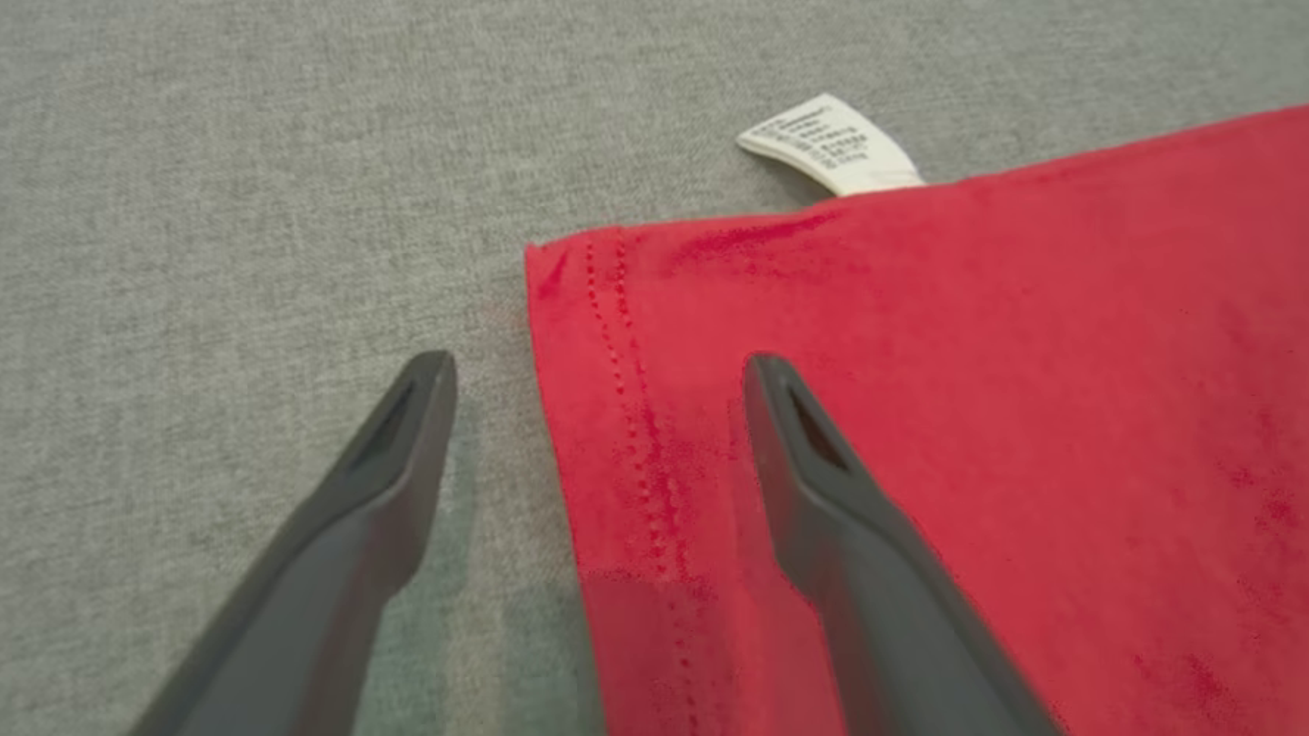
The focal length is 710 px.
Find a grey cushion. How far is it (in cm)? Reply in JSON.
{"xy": [3, 271], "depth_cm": 12.7}
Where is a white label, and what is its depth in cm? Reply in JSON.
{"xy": [832, 144], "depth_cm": 14.3}
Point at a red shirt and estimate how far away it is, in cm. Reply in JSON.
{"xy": [1034, 418], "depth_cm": 12.1}
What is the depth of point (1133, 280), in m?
0.135
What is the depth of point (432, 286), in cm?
12.9
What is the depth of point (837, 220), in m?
0.136
